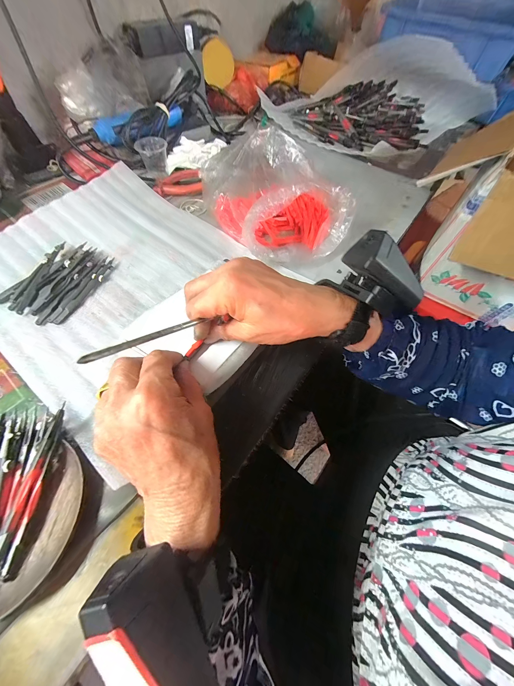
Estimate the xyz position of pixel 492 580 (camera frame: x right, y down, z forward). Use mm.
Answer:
(139, 141, 143)

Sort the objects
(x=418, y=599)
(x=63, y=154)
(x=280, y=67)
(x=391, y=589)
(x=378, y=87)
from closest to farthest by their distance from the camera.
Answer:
(x=418, y=599), (x=391, y=589), (x=63, y=154), (x=378, y=87), (x=280, y=67)

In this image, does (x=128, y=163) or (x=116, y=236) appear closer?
(x=116, y=236)

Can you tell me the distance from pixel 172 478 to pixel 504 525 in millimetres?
200

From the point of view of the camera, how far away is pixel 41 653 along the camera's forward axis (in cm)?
15.3

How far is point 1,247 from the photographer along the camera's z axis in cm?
32.3

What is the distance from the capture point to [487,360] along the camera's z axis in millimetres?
222

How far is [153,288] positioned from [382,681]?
38.0 cm

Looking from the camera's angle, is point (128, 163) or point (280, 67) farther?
point (280, 67)

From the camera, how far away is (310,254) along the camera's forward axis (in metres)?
0.34

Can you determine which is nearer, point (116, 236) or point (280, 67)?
point (116, 236)

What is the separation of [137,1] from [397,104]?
571 mm

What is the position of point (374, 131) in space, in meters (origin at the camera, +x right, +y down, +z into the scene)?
(0.262, -0.470, 0.537)

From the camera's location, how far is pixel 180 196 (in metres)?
0.41

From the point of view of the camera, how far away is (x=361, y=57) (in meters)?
0.56

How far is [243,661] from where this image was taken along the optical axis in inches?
5.33

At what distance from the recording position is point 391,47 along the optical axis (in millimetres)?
512

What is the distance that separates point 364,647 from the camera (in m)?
0.18

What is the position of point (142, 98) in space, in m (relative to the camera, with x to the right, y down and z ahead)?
(-0.218, -0.465, 0.460)

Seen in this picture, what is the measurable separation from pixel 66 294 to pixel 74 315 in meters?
0.03

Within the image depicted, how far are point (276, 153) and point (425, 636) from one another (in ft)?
1.61

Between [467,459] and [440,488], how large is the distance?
3.2 cm

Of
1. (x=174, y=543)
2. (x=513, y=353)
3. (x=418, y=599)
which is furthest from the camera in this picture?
(x=513, y=353)
